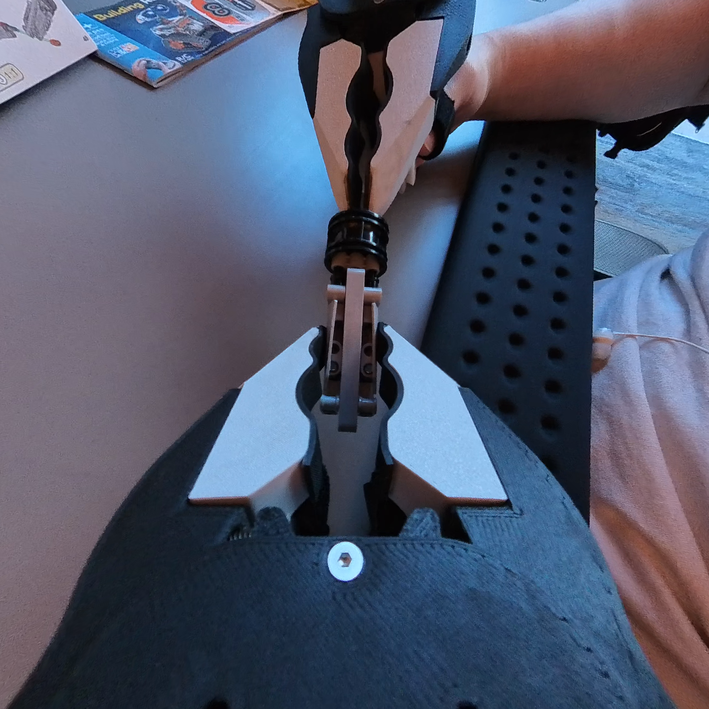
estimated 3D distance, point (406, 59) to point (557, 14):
188 millimeters
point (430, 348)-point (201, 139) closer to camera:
point (430, 348)
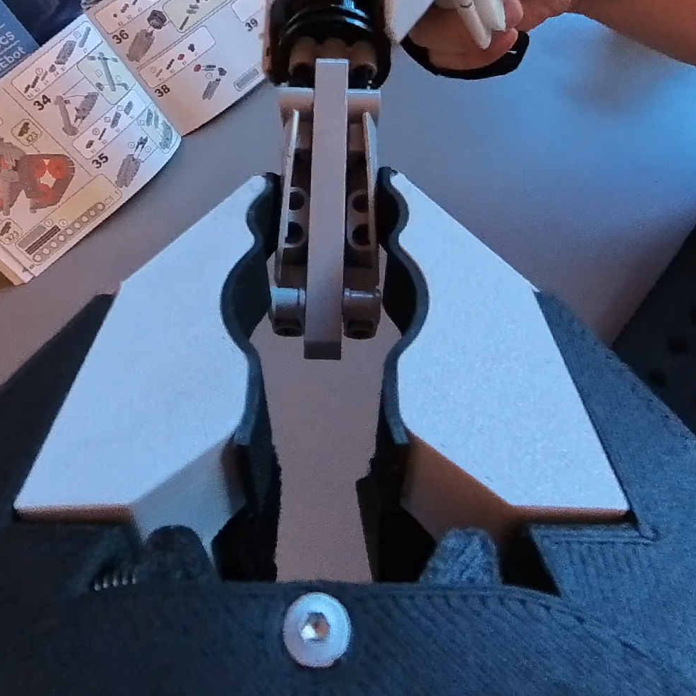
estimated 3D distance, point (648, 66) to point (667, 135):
68 millimeters
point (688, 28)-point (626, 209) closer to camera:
point (688, 28)
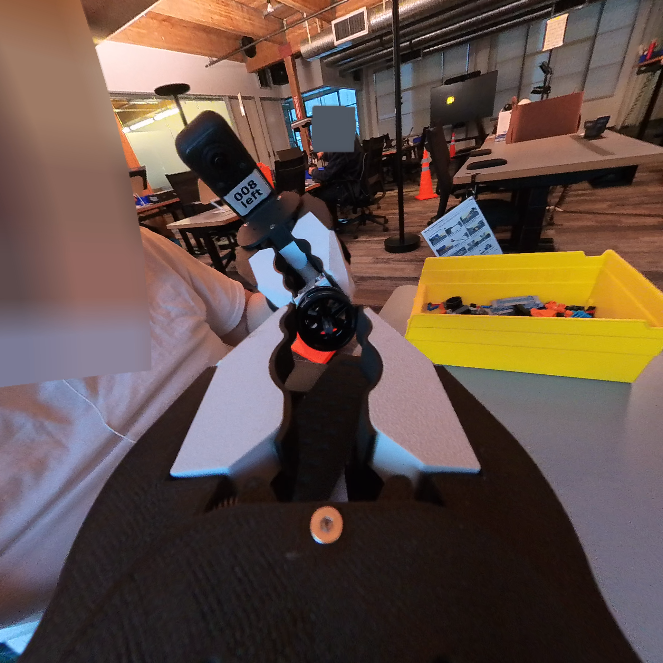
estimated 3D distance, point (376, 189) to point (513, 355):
3550 millimeters
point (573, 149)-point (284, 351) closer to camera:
point (284, 351)
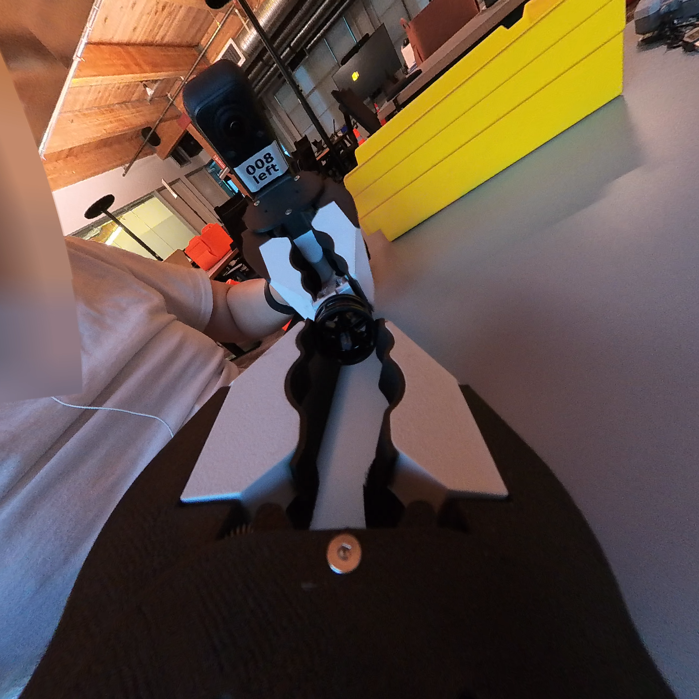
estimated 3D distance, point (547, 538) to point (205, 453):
76 millimeters
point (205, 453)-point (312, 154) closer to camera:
point (205, 453)
